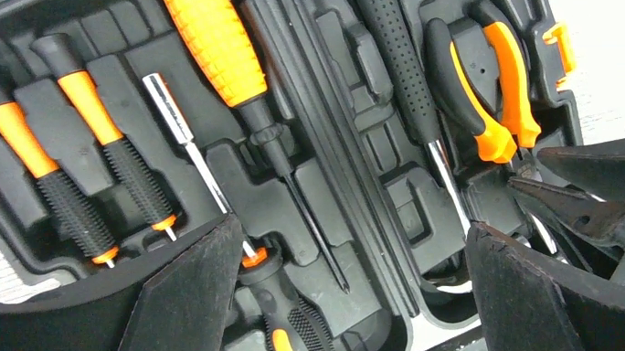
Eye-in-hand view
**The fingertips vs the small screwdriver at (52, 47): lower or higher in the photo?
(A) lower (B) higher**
(A)

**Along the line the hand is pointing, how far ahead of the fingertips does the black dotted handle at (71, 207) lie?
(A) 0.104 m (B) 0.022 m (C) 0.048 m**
(B)

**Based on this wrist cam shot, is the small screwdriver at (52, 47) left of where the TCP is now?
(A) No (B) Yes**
(B)

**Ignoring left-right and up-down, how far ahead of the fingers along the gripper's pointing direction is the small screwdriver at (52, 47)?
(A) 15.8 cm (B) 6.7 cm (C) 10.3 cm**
(B)

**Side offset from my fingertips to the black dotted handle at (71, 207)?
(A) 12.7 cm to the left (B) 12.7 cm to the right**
(A)

